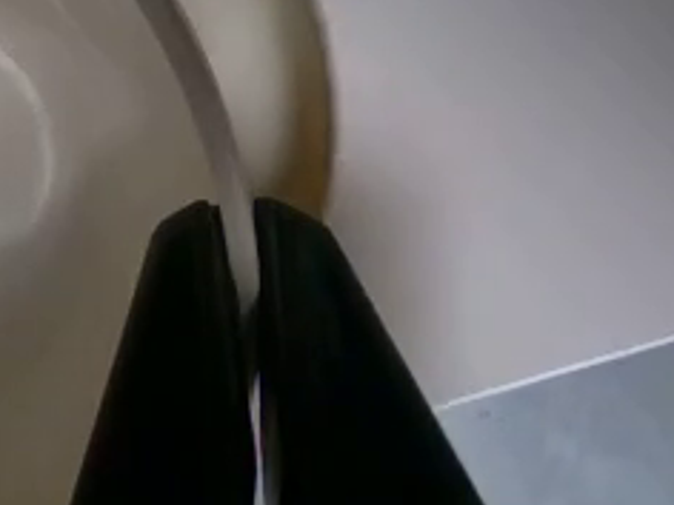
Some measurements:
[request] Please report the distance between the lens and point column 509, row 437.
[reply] Roughly 57.9cm from the viewpoint.
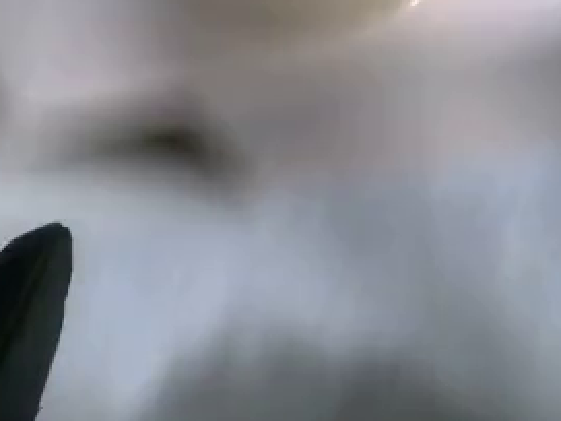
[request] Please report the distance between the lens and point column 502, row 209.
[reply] Roughly 63.4cm from the viewpoint.
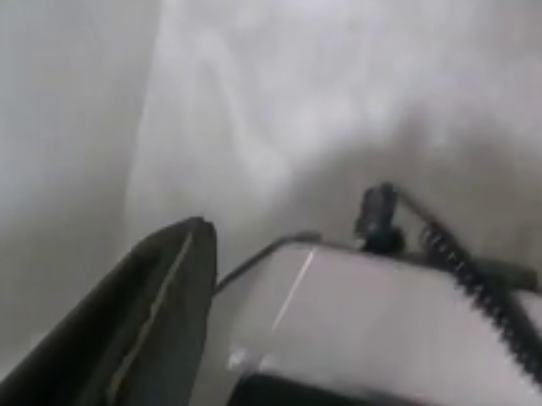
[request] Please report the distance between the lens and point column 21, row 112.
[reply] Roughly 89.7cm from the viewpoint.
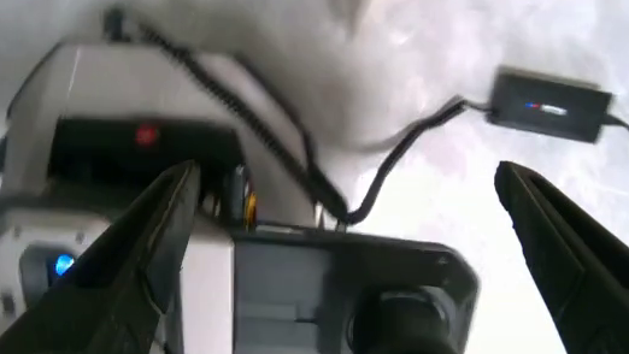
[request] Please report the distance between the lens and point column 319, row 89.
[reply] Roughly 78.7cm from the viewpoint.
